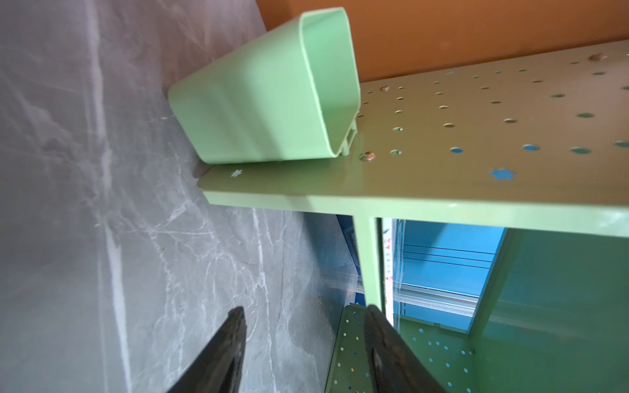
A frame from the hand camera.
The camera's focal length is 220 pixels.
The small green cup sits 103 millimeters from the camera.
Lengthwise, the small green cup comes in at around 130 millimeters.
